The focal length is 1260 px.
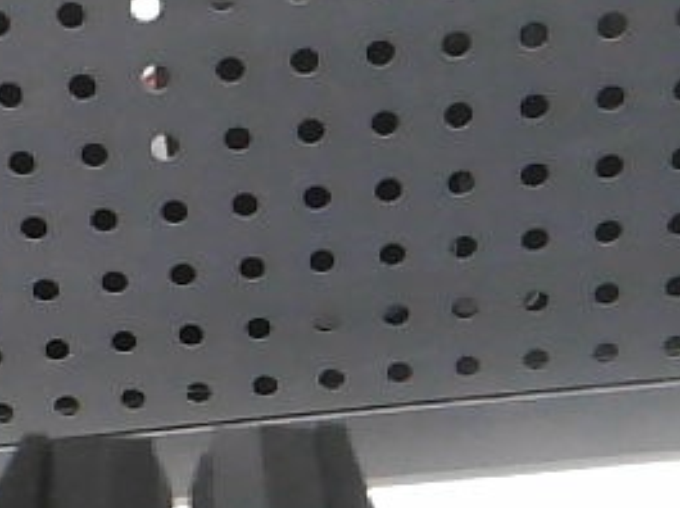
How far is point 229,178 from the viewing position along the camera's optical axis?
0.281 meters

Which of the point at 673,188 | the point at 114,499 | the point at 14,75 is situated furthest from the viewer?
the point at 673,188

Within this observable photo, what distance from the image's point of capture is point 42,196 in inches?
10.95

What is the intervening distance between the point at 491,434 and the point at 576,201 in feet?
0.207

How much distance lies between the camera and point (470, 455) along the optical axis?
0.319 meters

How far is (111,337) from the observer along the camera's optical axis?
295 millimetres

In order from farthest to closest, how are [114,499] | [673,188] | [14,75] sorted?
1. [673,188]
2. [14,75]
3. [114,499]

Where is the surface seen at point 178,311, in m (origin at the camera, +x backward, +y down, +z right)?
(-0.294, 0.014, -0.038)

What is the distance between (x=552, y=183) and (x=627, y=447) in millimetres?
74

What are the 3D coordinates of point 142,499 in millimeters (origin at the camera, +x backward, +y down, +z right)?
(-94, 18, -15)

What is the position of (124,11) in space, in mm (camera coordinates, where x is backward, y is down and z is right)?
(-261, -51, -45)

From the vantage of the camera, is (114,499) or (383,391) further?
(383,391)

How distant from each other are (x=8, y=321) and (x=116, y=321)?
25 mm

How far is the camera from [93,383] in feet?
0.984

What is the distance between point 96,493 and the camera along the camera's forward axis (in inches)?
3.77

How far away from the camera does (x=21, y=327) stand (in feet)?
0.957

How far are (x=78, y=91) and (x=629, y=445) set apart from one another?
0.159m

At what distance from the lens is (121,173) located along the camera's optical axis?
27.8cm

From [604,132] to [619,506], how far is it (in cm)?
9.2

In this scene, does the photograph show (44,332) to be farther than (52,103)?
Yes

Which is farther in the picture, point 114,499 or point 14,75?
point 14,75

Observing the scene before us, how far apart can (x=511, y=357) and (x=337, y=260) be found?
0.049 m

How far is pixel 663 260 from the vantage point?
0.985 feet
